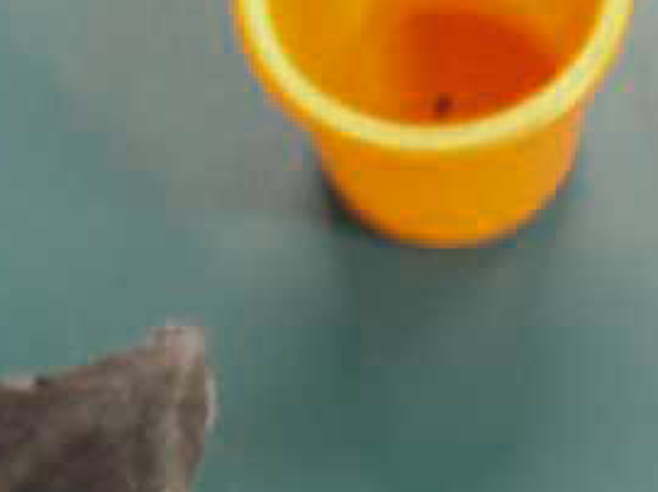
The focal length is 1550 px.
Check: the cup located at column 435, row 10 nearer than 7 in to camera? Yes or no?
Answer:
No.
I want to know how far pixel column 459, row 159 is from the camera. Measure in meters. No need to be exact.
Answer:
0.21 m.
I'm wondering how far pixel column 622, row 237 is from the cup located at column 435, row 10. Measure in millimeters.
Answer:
51 mm.
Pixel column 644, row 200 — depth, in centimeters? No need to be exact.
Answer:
27 cm.
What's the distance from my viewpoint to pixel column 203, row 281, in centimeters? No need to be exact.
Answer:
27 cm.
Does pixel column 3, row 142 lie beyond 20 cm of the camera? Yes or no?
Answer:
Yes.
